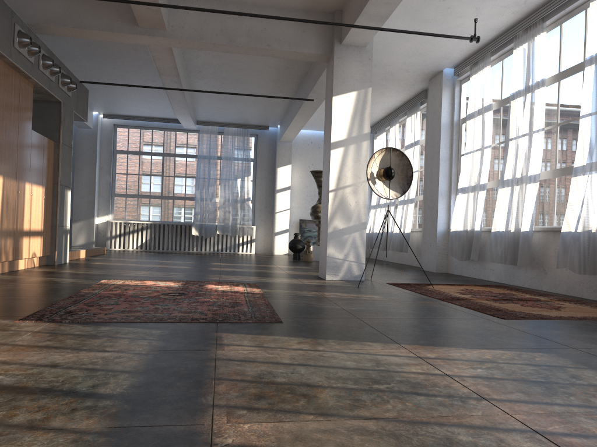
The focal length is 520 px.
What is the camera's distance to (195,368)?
8.05 feet

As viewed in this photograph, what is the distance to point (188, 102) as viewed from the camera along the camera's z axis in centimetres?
1174

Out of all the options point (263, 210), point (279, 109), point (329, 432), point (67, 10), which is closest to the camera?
point (329, 432)

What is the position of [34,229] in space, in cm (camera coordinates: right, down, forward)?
(-432, -8, 778)

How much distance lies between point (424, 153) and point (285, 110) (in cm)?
407

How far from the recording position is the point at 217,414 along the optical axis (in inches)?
72.5

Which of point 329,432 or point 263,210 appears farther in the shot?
point 263,210

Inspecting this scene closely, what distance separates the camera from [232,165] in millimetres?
15879

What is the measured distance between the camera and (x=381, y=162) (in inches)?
287

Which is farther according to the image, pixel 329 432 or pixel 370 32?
pixel 370 32

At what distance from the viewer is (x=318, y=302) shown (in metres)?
5.01

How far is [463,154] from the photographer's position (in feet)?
32.3

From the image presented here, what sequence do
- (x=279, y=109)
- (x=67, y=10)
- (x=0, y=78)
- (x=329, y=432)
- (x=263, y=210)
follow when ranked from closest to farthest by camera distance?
(x=329, y=432) < (x=0, y=78) < (x=67, y=10) < (x=279, y=109) < (x=263, y=210)

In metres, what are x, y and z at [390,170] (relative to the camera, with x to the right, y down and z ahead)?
(0.96, -0.89, 7.13)

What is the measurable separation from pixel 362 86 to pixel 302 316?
4.60 meters

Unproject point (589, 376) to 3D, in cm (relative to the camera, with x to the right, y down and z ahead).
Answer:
(133, 70, 256)

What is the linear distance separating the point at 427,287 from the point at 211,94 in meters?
8.10

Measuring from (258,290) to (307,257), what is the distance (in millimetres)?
6598

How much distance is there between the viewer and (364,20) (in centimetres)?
670

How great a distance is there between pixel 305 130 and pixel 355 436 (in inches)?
599

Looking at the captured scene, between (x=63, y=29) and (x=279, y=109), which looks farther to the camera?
(x=279, y=109)

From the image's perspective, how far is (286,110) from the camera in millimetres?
13895

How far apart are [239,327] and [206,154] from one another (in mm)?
12877
